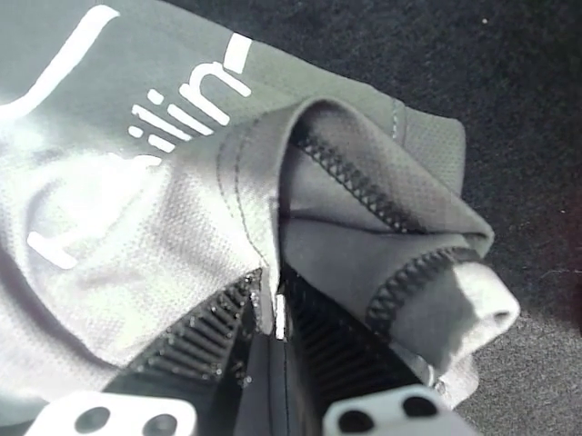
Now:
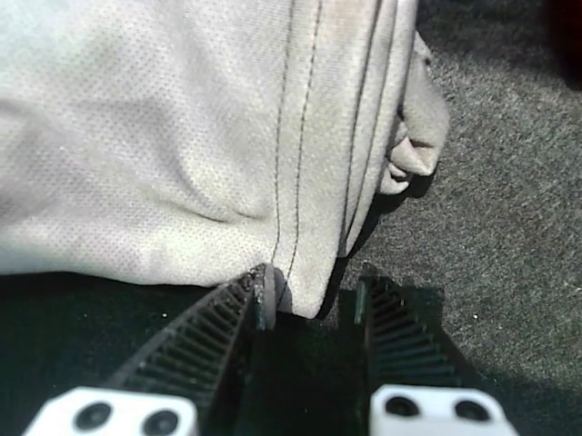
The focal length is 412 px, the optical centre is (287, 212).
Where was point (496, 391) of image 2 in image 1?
out of view
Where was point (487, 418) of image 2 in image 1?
on the gripper
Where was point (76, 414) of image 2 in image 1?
on the gripper
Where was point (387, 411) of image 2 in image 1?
on the gripper
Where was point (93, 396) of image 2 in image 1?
on the gripper
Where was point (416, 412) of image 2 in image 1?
on the gripper
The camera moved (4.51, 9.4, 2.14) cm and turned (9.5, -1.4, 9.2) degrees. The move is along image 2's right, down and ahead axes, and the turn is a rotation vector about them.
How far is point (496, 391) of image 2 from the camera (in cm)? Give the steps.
Same point in image 1: out of view, so can't triangulate
Estimated depth ≈ 16.3 cm
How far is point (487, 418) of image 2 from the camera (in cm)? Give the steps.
Same point in image 1: it moves with the camera, so can't triangulate
Estimated depth ≈ 7.3 cm
